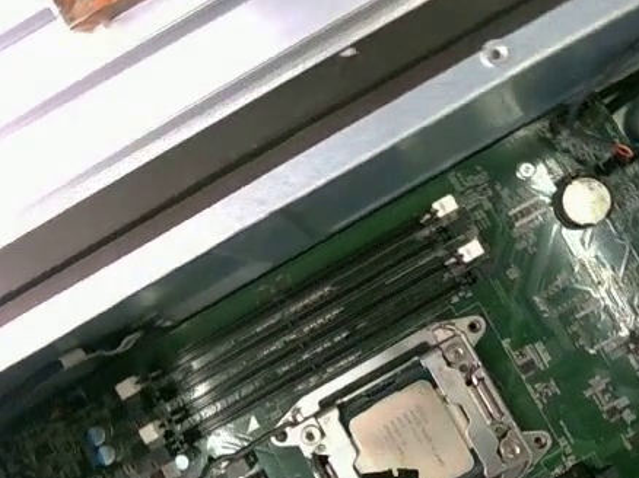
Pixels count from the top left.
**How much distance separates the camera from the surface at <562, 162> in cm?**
Roughly 24.2 cm.

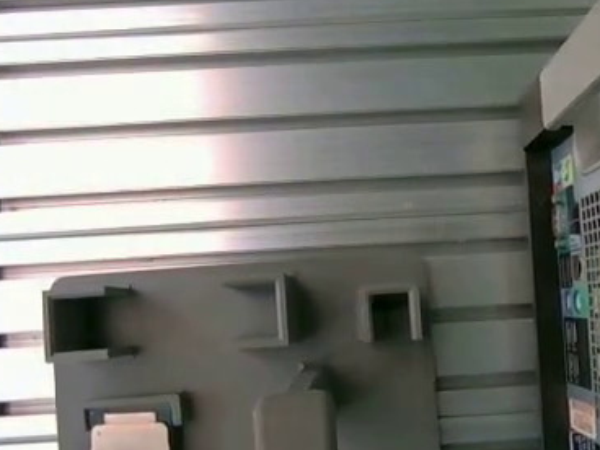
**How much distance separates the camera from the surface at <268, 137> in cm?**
Roughly 39.4 cm.

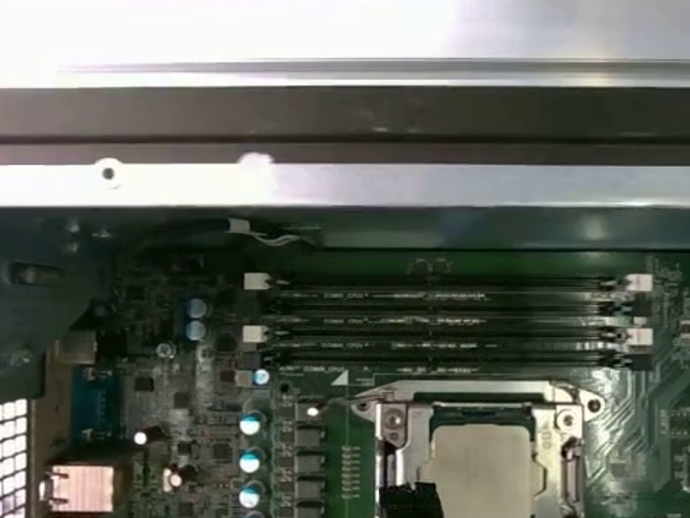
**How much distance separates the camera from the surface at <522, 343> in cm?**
Roughly 22.8 cm.

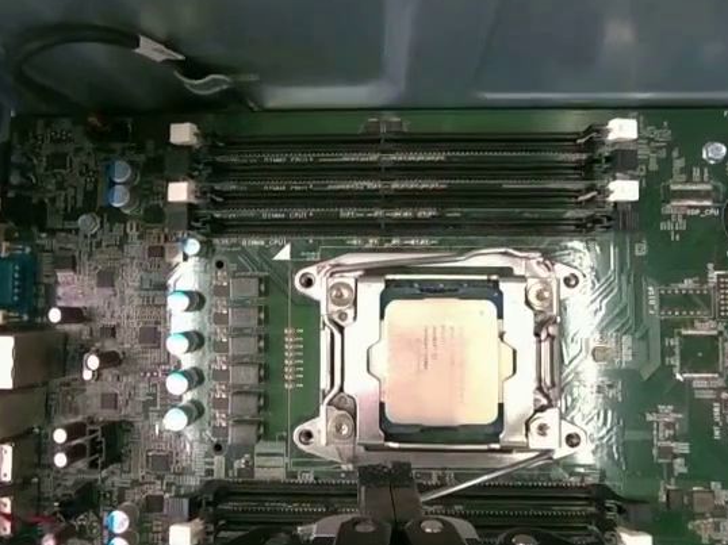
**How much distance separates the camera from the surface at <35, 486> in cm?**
Roughly 18.9 cm.

